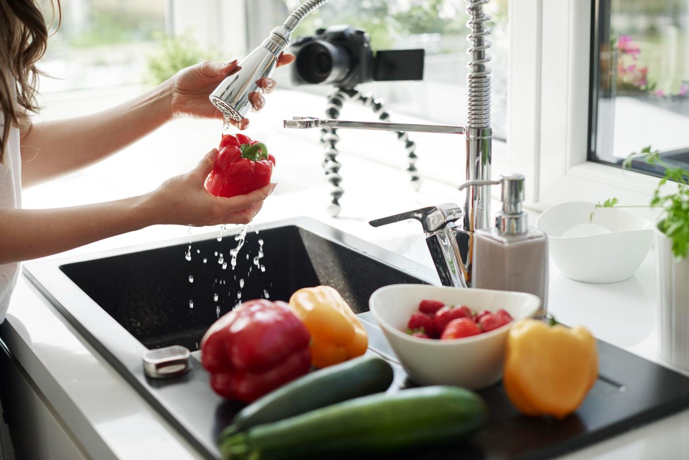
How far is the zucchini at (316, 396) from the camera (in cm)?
69.3
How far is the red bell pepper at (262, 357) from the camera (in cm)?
74.2
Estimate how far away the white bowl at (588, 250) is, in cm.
110.4
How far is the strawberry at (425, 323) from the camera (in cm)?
80.2
